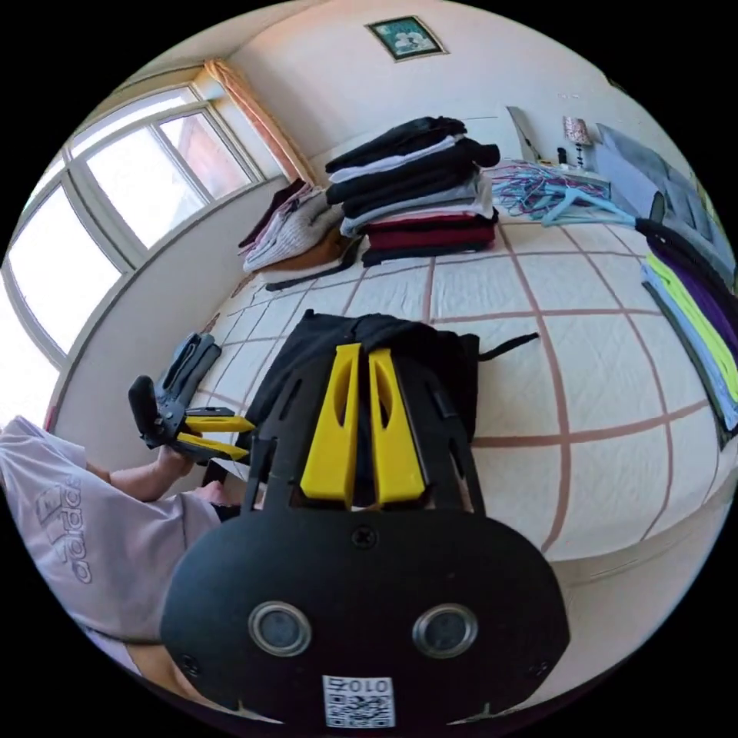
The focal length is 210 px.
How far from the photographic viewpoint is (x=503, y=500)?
7.43 inches

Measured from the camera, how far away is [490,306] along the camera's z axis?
32.8 centimetres

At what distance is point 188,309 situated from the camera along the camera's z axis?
0.963 metres

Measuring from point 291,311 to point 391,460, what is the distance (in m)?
0.638

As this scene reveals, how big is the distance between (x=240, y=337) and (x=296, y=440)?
0.774 metres

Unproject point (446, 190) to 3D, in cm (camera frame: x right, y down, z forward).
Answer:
(15.1, -36.6, 30.9)

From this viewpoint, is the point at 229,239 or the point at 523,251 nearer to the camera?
the point at 523,251

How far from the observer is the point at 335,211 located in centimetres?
59.2

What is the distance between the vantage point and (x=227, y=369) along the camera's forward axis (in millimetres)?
587

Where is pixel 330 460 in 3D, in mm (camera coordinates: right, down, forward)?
(-13, 27, 67)

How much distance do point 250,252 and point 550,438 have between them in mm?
918

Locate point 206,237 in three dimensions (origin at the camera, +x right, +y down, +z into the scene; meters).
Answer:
(-1.052, -0.902, 0.971)

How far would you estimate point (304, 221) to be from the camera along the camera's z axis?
51.2 cm

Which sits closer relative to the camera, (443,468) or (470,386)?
(443,468)

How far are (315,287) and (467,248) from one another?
458 mm

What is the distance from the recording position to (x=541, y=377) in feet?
0.759

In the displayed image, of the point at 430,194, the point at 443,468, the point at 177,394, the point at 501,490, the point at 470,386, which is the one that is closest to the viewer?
the point at 443,468

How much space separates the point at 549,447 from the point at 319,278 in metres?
0.730

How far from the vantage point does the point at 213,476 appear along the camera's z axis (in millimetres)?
1119

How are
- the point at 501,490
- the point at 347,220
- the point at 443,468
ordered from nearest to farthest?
the point at 443,468 < the point at 501,490 < the point at 347,220

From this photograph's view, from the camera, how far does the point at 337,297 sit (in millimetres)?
545

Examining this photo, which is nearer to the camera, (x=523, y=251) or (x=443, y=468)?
(x=443, y=468)

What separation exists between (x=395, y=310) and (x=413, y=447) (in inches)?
15.18
